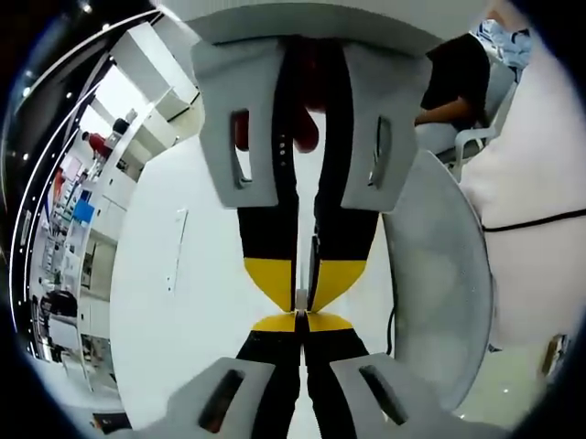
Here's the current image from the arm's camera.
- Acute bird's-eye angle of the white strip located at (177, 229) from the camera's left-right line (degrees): 87
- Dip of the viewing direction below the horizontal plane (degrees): 60
